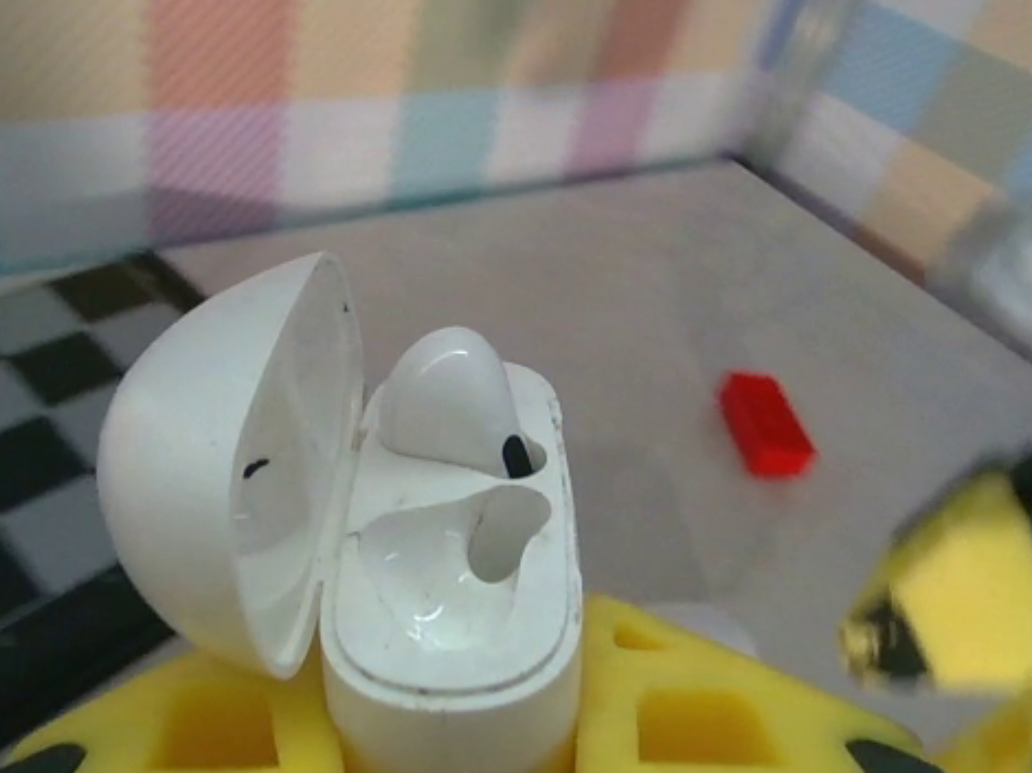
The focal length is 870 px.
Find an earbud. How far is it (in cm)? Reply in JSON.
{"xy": [446, 411], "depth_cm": 7.9}
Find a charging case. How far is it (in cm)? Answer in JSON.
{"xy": [264, 519], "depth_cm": 6.6}
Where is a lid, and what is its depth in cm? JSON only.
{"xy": [231, 422], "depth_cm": 6.0}
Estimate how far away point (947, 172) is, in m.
0.739
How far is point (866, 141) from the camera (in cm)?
79.1
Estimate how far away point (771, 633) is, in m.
0.394
